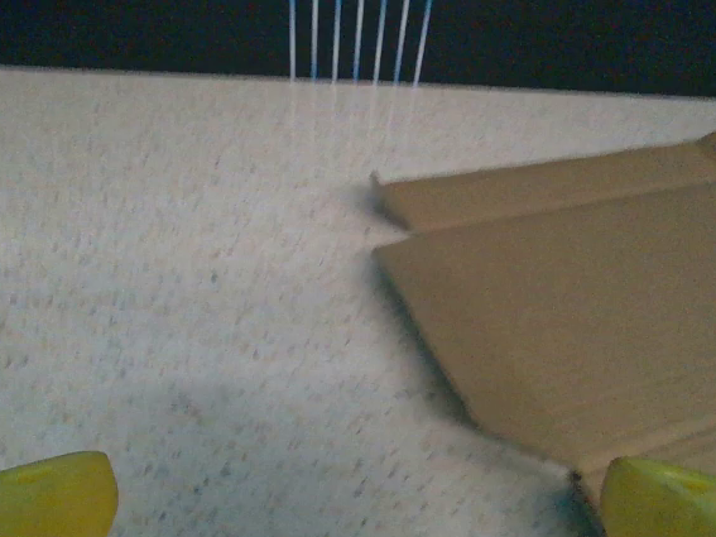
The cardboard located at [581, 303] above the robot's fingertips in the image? Yes.
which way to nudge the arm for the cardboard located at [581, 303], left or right Right.
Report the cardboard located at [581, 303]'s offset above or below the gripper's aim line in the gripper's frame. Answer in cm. Down 5.2 cm.
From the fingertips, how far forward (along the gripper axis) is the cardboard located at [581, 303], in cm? Approximately 17.7 cm.
